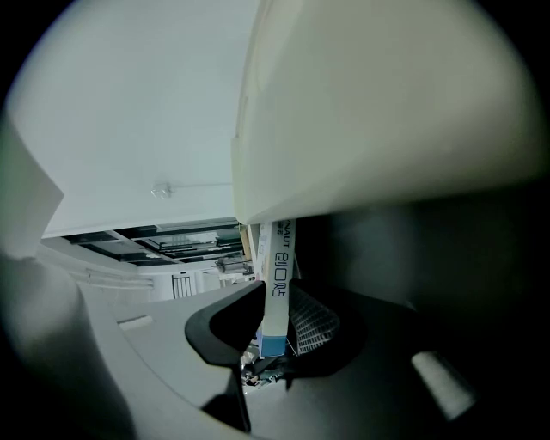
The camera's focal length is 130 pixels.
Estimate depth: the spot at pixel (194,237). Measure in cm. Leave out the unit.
201.4
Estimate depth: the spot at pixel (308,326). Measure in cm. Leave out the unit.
7.1
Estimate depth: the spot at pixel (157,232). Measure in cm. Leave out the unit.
151.0
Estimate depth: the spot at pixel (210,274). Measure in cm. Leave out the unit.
441.4
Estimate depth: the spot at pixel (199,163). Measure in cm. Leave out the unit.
52.9
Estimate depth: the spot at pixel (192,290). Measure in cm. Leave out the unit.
383.5
